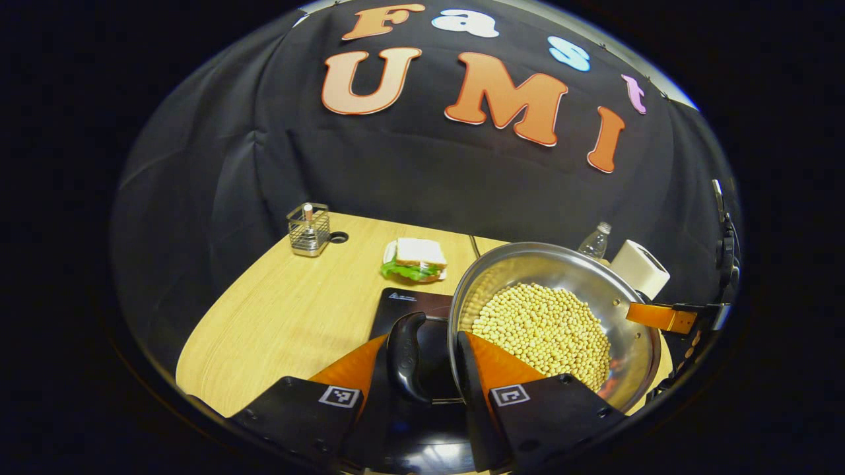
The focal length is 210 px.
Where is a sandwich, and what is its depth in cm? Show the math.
Position in the image: (418, 262)
Endpoints: (392, 257), (446, 262)
Apparent span = √((446 - 392)² + (262 - 257)²) = 54 px
Actual span ≈ 11.5 cm
Distance = focal length · actual span / apparent span = 210 · 11.5 / 54 = 44.7 cm
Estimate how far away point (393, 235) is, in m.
0.615
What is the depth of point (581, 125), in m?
0.452
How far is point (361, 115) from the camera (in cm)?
52.2
